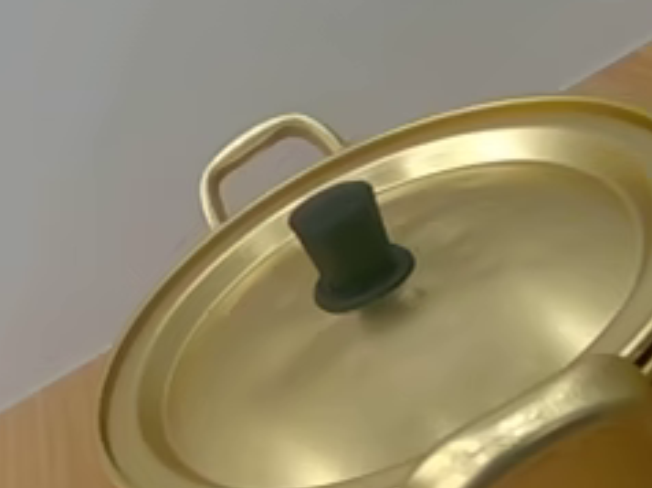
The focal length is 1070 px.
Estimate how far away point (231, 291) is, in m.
0.34
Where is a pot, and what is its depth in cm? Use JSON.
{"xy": [406, 390], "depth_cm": 24.2}
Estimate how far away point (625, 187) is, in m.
0.27
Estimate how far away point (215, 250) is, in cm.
34.9
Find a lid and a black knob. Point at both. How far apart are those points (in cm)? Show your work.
Lid: at (338, 327), depth ≈ 27.0 cm
Black knob: at (338, 226), depth ≈ 26.4 cm
Offset across the image ≈ 2.5 cm
Depth offset = 27.0 − 26.4 = 0.6 cm
Distance = √(offset across the image² + depth offset²) = √(2.5² + 0.6²) = 2.6 cm
